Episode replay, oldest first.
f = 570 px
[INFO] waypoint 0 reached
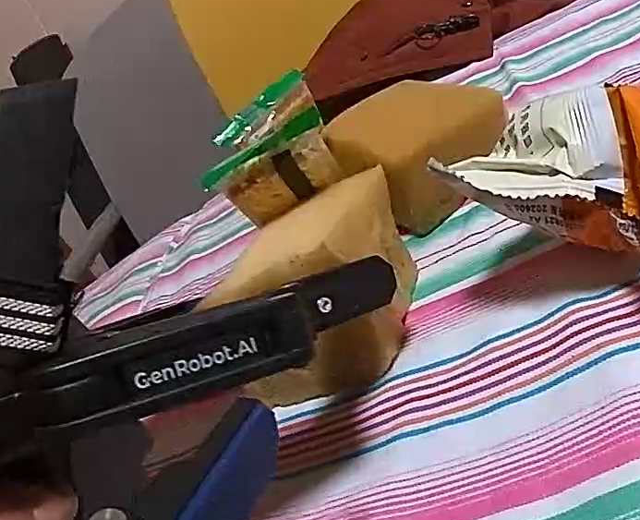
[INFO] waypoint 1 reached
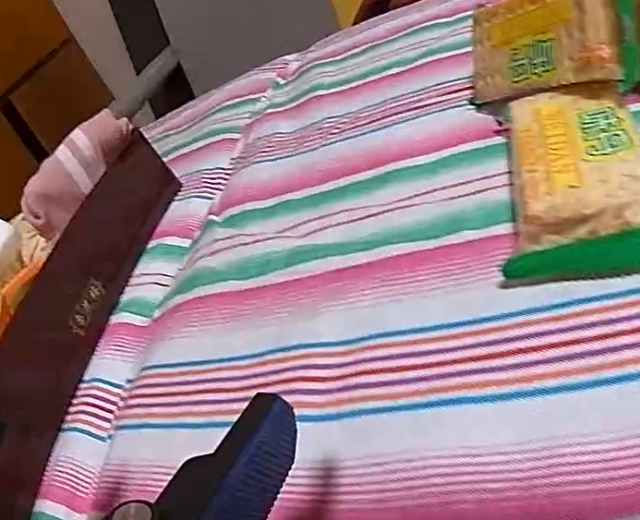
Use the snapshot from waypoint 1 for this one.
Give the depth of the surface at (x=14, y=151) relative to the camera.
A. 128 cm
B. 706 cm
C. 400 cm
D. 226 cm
A

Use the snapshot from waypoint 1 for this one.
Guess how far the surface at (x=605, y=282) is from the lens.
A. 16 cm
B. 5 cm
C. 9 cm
A

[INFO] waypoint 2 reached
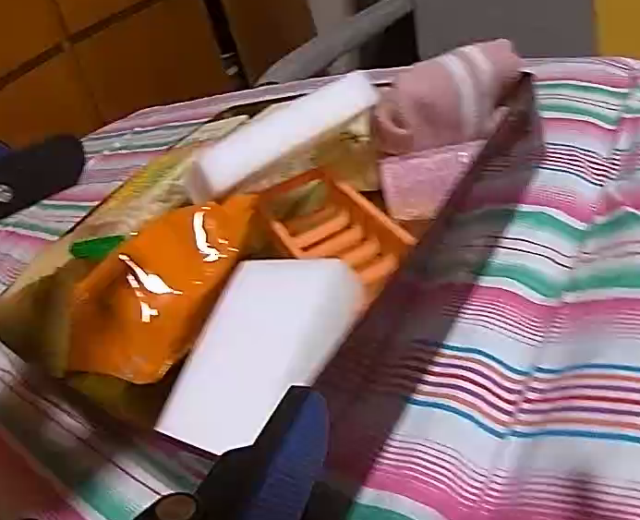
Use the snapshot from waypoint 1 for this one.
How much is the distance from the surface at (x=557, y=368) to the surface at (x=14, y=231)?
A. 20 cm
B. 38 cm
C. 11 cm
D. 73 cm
B

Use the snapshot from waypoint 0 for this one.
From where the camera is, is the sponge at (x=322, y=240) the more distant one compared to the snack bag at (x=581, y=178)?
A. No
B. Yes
B

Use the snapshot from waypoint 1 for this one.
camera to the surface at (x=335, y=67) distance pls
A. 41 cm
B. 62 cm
A

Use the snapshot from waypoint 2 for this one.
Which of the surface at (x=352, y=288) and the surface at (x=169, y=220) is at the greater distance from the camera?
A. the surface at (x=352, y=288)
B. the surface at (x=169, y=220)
B

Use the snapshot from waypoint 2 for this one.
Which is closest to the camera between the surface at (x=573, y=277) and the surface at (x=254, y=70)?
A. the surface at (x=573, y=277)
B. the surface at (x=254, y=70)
A

